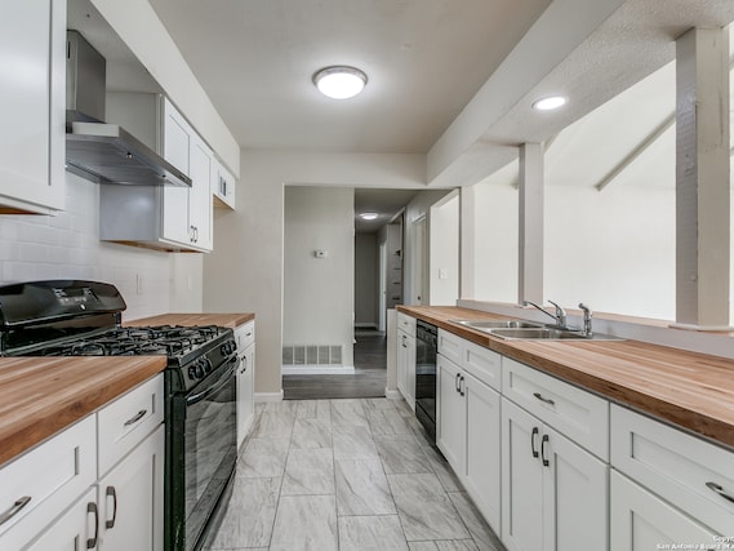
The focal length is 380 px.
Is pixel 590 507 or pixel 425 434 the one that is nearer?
pixel 590 507

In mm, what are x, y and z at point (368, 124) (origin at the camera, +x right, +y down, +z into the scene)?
(5, -1208, 3012)

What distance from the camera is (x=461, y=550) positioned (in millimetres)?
1628

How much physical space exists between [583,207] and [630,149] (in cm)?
87

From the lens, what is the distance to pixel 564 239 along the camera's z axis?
492 centimetres

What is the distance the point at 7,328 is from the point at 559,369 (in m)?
1.78

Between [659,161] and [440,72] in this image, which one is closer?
[440,72]

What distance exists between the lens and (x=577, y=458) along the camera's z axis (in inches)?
42.9

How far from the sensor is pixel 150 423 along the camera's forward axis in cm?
118

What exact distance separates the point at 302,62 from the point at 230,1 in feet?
1.78

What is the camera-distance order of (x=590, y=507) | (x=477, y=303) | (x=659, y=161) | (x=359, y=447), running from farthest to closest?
(x=659, y=161) > (x=477, y=303) > (x=359, y=447) > (x=590, y=507)

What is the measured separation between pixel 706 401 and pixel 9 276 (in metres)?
2.10

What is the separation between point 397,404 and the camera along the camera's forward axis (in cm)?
348

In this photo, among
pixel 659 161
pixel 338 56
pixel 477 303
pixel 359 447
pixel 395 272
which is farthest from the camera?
pixel 395 272

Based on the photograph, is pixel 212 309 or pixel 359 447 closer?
pixel 359 447

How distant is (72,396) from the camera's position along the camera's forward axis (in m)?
0.81

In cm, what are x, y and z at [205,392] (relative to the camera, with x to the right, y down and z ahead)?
(-63, 46, 145)

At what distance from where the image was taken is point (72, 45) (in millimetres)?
1457

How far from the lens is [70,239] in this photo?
1679 millimetres

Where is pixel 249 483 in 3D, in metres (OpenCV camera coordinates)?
(-0.67, 1.18, 2.11)

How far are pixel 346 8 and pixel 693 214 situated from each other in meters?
1.66

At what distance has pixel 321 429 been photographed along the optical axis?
290 cm

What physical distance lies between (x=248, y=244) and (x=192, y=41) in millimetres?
1826
